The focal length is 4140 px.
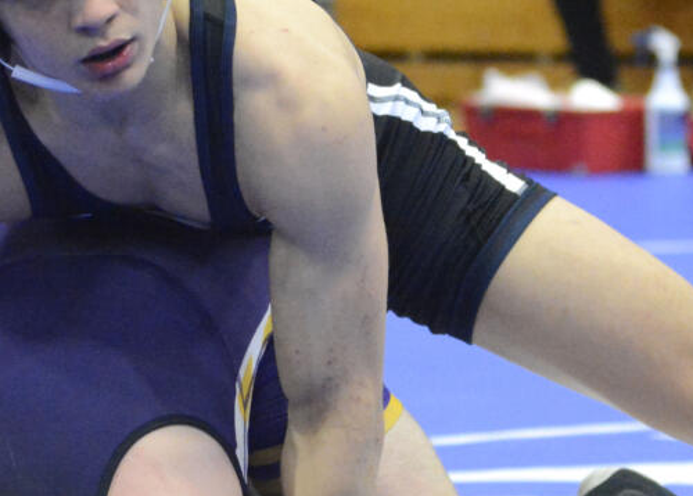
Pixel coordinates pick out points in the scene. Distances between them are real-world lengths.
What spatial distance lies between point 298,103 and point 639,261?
85cm

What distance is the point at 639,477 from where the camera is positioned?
5937 mm

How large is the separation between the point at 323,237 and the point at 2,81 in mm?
431

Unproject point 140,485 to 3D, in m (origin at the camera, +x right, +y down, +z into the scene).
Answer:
(-0.21, 0.25, 4.29)

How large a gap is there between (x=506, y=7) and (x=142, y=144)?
459 inches

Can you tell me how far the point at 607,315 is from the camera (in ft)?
16.3

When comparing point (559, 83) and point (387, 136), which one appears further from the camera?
point (559, 83)

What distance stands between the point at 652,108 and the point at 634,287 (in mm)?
8290

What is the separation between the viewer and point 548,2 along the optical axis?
52.6 ft

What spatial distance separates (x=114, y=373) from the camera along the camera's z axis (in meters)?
4.52

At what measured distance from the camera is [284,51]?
442 centimetres

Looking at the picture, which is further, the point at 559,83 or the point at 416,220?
the point at 559,83

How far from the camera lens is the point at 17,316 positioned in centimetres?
470

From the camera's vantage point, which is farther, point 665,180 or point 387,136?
point 665,180

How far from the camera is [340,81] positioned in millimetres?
4419

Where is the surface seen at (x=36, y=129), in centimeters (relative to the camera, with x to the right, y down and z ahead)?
(-34, -13, 458)

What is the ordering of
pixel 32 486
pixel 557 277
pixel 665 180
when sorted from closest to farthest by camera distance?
pixel 32 486 < pixel 557 277 < pixel 665 180

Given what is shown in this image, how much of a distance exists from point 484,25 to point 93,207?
11490 millimetres

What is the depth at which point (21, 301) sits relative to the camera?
4.74 metres

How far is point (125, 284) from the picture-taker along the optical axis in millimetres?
4771

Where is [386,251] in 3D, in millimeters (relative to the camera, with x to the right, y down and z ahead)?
(43, 4, 4491)

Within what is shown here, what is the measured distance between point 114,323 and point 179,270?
0.68 feet

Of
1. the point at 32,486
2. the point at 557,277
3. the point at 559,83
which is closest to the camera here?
the point at 32,486
